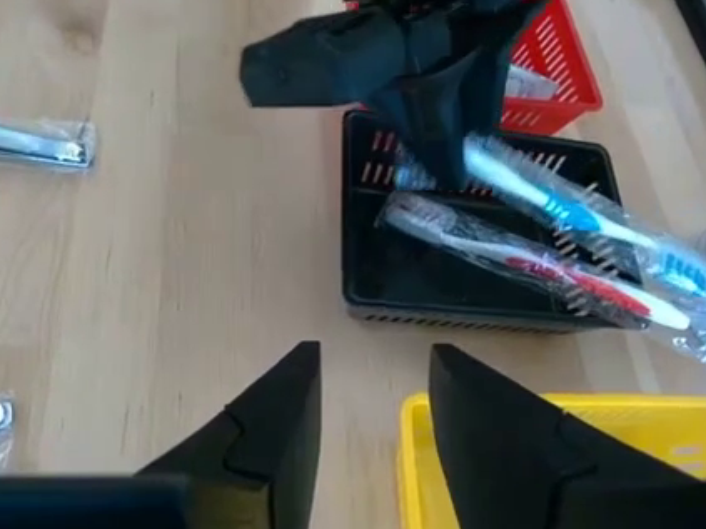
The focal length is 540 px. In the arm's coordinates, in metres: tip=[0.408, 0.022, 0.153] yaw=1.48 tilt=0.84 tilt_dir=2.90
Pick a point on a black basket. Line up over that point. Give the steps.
Black basket: at (411, 284)
Spot straight below the gripper: (295, 472)
Error right in the picture ≈ 0.062 m
Error up in the picture ≈ 0.102 m
Picture right, in the arm's axes = (cos(yaw), sin(yaw)) = (cos(1.48), sin(1.48)) = (0.091, 0.996)
Picture up, in the arm's axes = (-sin(yaw), cos(yaw)) = (-0.996, 0.091)
Move = error right × picture right + error up × picture up = 0.062 × (0.091, 0.996) + 0.102 × (-0.996, 0.091) = (-0.096, 0.071) m
New position = tip + move = (0.408, 0.022) + (-0.096, 0.071) = (0.312, 0.093) m
Length of the move = √((-0.096)² + 0.071²) = 0.119 m
Already lined up (within 0.02 m)? 0.119 ≥ 0.02, so no
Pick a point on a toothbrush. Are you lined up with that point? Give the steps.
Toothbrush: at (416, 216)
Spot straight below the gripper: (295, 472)
Error right in the picture ≈ 0.058 m
Error up in the picture ≈ 0.129 m
Picture right, in the arm's axes = (cos(yaw), sin(yaw)) = (cos(1.48), sin(1.48)) = (0.091, 0.996)
Picture up, in the arm's axes = (-sin(yaw), cos(yaw)) = (-0.996, 0.091)
Move = error right × picture right + error up × picture up = 0.058 × (0.091, 0.996) + 0.129 × (-0.996, 0.091) = (-0.123, 0.070) m
New position = tip + move = (0.408, 0.022) + (-0.123, 0.070) = (0.285, 0.092) m
Length of the move = √((-0.123)² + 0.070²) = 0.142 m
Lined up (within 0.02 m)? 0.142 ≥ 0.02, so no
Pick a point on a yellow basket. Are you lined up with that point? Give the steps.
Yellow basket: at (671, 426)
Spot straight below the gripper: (295, 472)
Error right in the picture ≈ 0.176 m
Error up in the picture ≈ 0.020 m
Picture right, in the arm's axes = (cos(yaw), sin(yaw)) = (cos(1.48), sin(1.48)) = (0.091, 0.996)
Picture up, in the arm's axes = (-sin(yaw), cos(yaw)) = (-0.996, 0.091)
Move = error right × picture right + error up × picture up = 0.176 × (0.091, 0.996) + 0.020 × (-0.996, 0.091) = (-0.004, 0.177) m
New position = tip + move = (0.408, 0.022) + (-0.004, 0.177) = (0.404, 0.199) m
Length of the move = √((-0.004)² + 0.177²) = 0.177 m
Lined up (within 0.02 m)? 0.177 ≥ 0.02, so no
